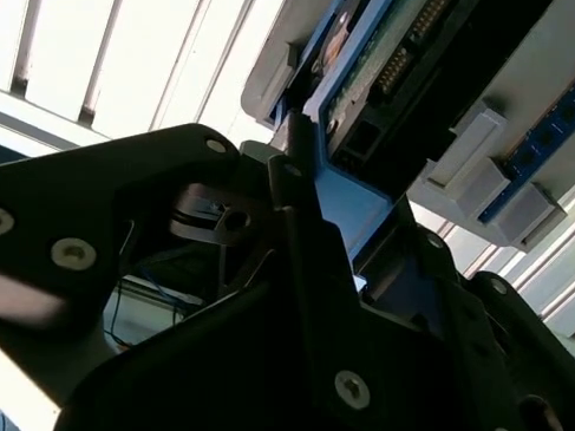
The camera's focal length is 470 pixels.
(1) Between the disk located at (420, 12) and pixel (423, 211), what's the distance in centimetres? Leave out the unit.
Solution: 21.6
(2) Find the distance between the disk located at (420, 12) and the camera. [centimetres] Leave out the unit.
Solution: 10.4
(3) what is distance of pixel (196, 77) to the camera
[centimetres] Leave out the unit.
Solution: 26.5
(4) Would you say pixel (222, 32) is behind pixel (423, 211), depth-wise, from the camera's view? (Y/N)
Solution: N.
